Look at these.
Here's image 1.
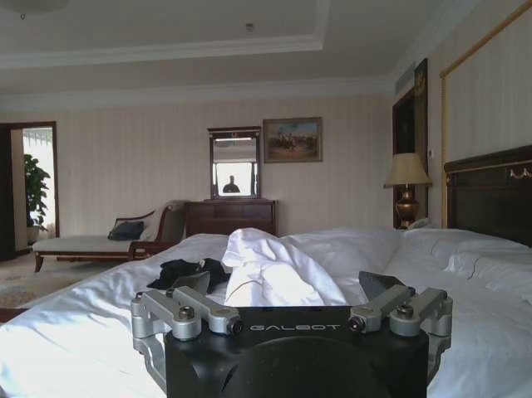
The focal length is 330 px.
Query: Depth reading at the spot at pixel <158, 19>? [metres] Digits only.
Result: 3.04
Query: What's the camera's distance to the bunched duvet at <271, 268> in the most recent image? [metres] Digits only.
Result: 0.90
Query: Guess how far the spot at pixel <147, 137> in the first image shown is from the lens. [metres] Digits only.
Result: 4.71
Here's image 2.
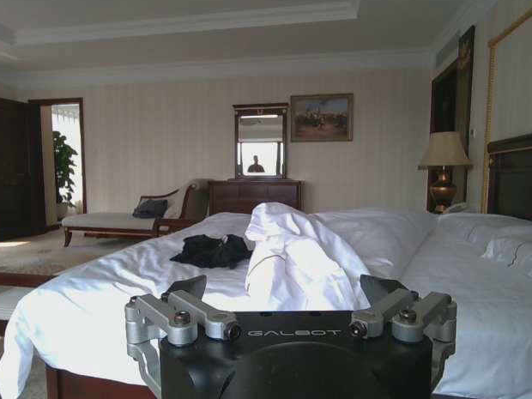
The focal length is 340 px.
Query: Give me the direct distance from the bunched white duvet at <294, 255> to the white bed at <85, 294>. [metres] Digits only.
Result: 0.62
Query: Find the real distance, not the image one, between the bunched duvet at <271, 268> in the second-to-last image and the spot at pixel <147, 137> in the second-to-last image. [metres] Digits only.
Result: 4.34
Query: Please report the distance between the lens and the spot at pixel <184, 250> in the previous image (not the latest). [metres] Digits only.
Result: 2.03
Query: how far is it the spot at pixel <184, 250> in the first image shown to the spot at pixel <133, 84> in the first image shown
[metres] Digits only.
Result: 3.36
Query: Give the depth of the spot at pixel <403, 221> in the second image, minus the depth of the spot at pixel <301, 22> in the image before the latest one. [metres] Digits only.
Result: -1.73
